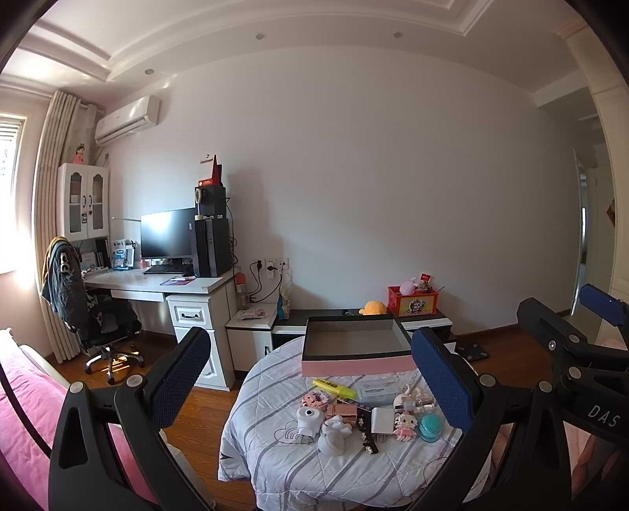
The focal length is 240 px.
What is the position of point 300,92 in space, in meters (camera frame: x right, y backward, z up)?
(-0.064, -1.578, 1.298)

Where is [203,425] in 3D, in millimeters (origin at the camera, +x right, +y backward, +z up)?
(-592, -1027, -942)

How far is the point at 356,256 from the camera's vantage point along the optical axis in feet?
5.658

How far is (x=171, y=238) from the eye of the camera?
1606mm

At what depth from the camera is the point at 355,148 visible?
1625mm

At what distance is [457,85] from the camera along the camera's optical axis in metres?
1.464

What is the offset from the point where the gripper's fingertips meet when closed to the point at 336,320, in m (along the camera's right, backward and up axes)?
(0.089, -0.619, -0.162)

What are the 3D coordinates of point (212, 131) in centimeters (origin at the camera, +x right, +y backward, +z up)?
(-77.4, -164.7, 102.3)

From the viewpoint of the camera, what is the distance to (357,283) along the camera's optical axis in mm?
1750

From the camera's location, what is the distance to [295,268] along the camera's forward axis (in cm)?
175.6

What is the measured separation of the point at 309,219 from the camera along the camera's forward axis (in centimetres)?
170.5

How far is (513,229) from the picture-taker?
1617mm

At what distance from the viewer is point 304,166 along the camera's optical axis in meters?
1.659

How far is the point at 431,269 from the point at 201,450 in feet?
6.380

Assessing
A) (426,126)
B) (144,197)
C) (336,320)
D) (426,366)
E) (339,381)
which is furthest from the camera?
(144,197)

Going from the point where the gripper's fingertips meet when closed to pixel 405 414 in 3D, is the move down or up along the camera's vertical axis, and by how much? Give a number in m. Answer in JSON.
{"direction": "down", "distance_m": 0.248}

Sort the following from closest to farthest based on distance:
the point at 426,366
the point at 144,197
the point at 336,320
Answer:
the point at 426,366 < the point at 336,320 < the point at 144,197

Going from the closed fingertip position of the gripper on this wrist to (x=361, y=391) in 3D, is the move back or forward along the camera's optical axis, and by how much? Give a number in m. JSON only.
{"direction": "forward", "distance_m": 0.293}

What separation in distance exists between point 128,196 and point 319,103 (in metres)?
1.872

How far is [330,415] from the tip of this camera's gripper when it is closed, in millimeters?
330

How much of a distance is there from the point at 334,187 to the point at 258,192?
0.553 meters

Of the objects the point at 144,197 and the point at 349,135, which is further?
the point at 144,197

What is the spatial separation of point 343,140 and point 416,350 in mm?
1786

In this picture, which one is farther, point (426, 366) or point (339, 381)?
point (339, 381)

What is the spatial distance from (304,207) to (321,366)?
1324 mm

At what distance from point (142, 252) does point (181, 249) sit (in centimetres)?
41.0
